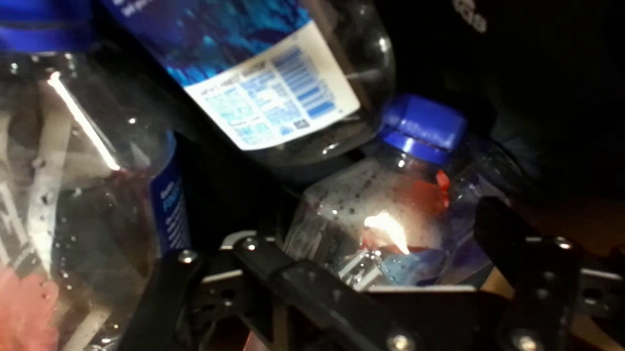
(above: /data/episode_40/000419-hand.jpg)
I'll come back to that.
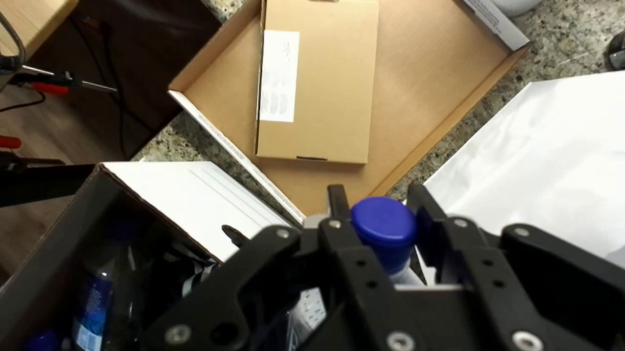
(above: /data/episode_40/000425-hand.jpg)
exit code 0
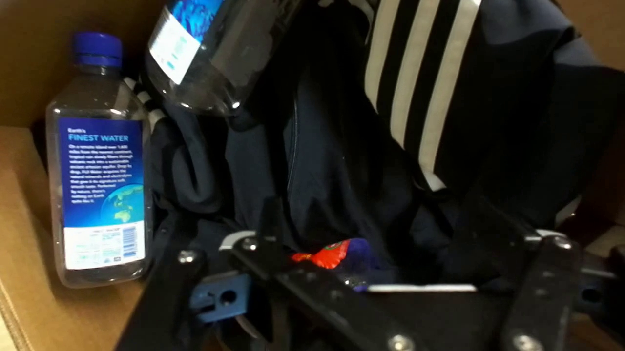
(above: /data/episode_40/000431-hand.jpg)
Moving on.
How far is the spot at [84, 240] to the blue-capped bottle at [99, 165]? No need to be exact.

52mm

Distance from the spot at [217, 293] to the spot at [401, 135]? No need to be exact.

135mm

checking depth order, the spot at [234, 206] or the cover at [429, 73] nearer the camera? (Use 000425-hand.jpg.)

the spot at [234, 206]

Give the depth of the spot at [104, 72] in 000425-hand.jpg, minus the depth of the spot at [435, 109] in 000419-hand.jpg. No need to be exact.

1277mm

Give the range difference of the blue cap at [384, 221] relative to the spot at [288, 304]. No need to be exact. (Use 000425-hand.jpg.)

28mm

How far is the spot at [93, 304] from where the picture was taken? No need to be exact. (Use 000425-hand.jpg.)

377mm

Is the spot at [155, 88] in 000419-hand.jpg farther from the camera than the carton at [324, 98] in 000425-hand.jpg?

no

